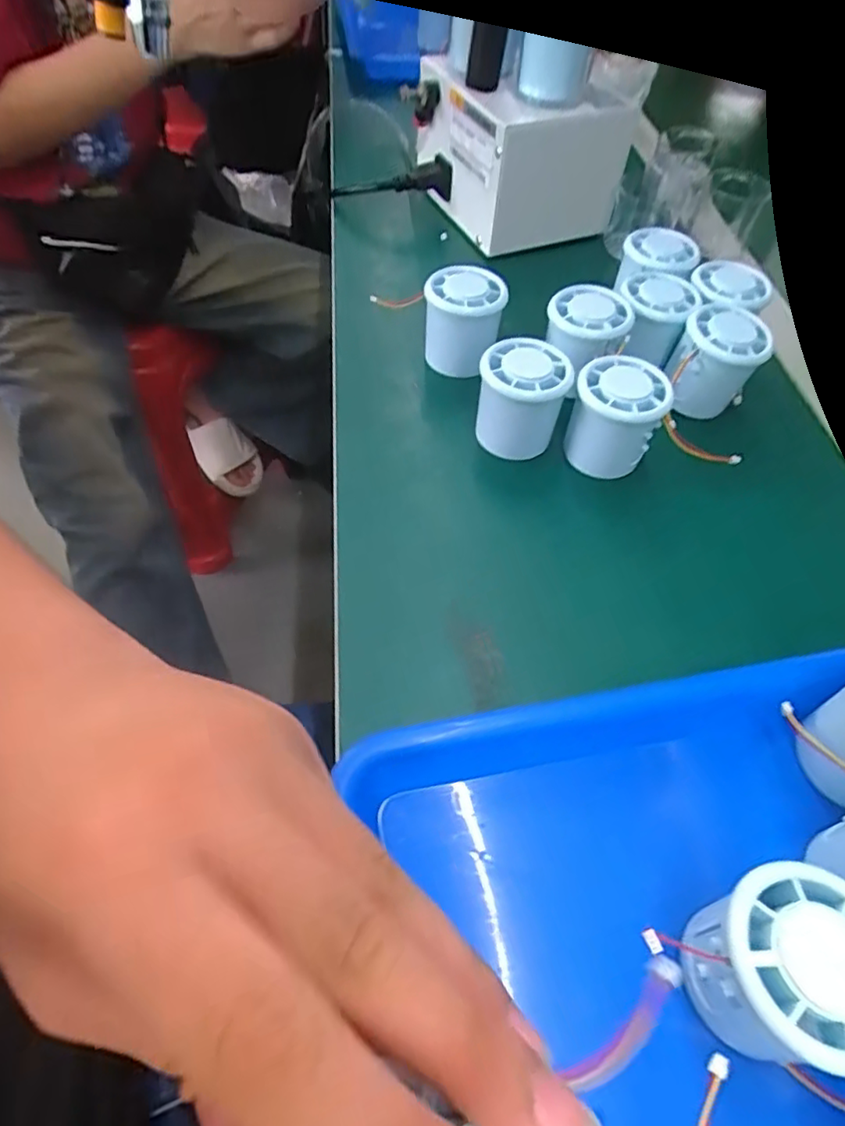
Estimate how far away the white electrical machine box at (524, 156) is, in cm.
56.3
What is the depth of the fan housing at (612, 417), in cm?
38.8
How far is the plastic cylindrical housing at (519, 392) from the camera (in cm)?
39.8
